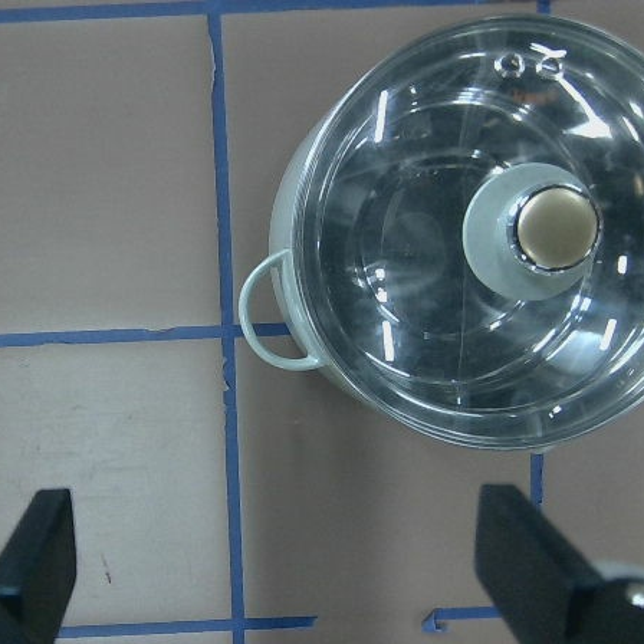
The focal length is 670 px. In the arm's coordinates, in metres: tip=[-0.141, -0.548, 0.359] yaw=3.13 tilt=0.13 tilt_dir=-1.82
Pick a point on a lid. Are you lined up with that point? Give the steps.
Lid: pixel (483, 237)
Spot straight below the gripper: (238, 356)
Offset right in the image ≈ 0.120 m
Offset up in the image ≈ 0.074 m
Image right, in the arm's axes = (cos(yaw), sin(yaw)) = (cos(3.13), sin(3.13)) = (-1.000, 0.012)
Image up, in the arm's axes = (-sin(yaw), cos(yaw)) = (-0.012, -1.000)
Move = offset right × image right + offset up × image up = 0.120 × (-1.000, 0.012) + 0.074 × (-0.012, -1.000) = (-0.121, -0.073) m
Target = tip + move = (-0.141, -0.548) + (-0.121, -0.073) = (-0.262, -0.621) m
Distance to move = √((-0.121)² + (-0.073)²) = 0.141 m
Lined up (within 0.02 m)? 0.141 ≥ 0.02, so no
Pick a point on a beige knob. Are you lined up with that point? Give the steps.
Beige knob: pixel (557, 222)
Spot straight below the gripper: (238, 356)
Offset right in the image ≈ 0.147 m
Offset up in the image ≈ 0.081 m
Image right, in the arm's axes = (cos(yaw), sin(yaw)) = (cos(3.13), sin(3.13)) = (-1.000, 0.012)
Image up, in the arm's axes = (-sin(yaw), cos(yaw)) = (-0.012, -1.000)
Move = offset right × image right + offset up × image up = 0.147 × (-1.000, 0.012) + 0.081 × (-0.012, -1.000) = (-0.148, -0.079) m
Target = tip + move = (-0.141, -0.548) + (-0.148, -0.079) = (-0.289, -0.627) m
Distance to move = √((-0.148)² + (-0.079)²) = 0.168 m
Lined up (within 0.02 m)? 0.168 ≥ 0.02, so no
